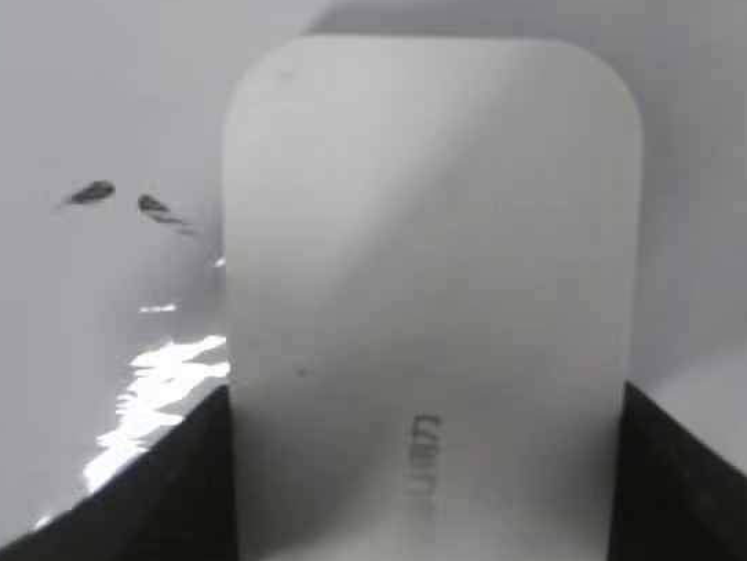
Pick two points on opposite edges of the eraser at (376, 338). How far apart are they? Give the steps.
True size ≈ 6.1 cm
Endpoints: (230, 338), (629, 338)
Apparent size = 629 - 230 = 399 px
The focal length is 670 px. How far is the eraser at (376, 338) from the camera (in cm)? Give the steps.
Depth = focal length * true size / apparent size = 670 * 6.1 / 399 = 10.2 cm
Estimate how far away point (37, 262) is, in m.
0.14
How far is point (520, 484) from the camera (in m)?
0.10
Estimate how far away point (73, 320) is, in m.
0.14
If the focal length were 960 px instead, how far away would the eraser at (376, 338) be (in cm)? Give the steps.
Depth = focal length * true size / apparent size = 960 * 6.1 / 399 = 14.7 cm
